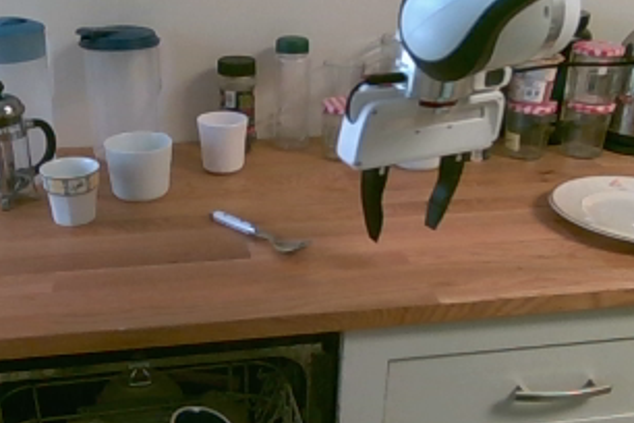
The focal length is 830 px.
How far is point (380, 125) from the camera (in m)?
0.847
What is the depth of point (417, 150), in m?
0.886
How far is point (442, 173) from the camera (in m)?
0.946
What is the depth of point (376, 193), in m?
0.899
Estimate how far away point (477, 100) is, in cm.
88.2
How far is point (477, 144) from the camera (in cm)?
92.3
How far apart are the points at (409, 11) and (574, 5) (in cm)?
15.7
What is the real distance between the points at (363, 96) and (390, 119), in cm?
3.9
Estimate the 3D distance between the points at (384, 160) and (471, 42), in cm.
21.1
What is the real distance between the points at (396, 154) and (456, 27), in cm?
21.3
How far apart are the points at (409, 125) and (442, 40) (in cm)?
18.4
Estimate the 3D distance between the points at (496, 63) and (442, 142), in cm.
18.4
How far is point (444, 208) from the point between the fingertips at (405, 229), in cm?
5.1
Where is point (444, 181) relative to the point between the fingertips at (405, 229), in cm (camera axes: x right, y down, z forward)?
4.2, -5.4, -1.5
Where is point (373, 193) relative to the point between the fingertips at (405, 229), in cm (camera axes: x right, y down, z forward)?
-4.5, -3.8, -5.7
